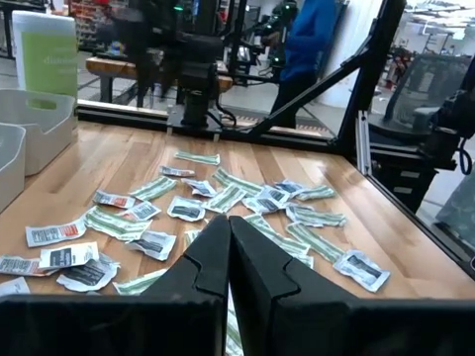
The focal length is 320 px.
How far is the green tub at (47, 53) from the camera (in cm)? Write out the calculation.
Actual span ≈ 11.4 cm
Edges: (13, 56), (77, 56)
Span in pixels = 77 - 13 = 64 px
Distance = focal length · actual span / span in pixels = 320 · 11.4 / 64 = 57.0 cm
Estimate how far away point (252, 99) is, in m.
3.652
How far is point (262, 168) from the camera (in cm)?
62.4
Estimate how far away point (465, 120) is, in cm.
71.8
